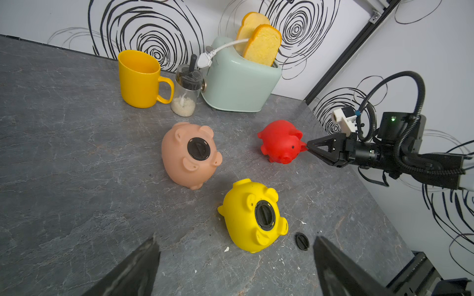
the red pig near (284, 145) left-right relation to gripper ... right
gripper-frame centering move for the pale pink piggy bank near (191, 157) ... 0.076 m to the left; 0.054 m down
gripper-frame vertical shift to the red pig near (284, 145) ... 0.099 m down
